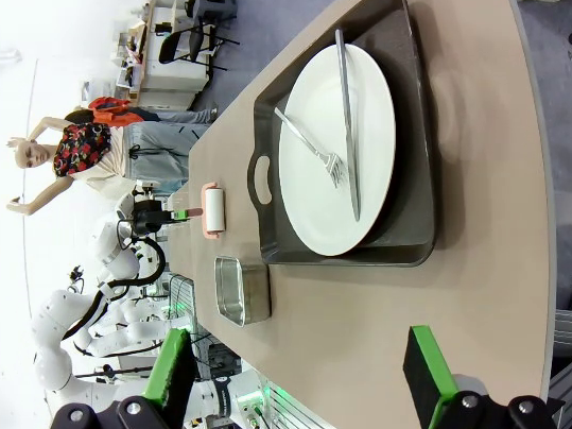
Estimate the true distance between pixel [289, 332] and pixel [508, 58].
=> Approx. 51.8 centimetres
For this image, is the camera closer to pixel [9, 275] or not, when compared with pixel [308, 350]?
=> No
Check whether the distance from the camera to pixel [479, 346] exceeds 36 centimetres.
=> No
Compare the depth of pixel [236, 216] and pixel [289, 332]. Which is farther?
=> Pixel [236, 216]
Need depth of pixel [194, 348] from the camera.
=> Approx. 208.9 centimetres
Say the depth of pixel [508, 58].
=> Approx. 25.5 centimetres
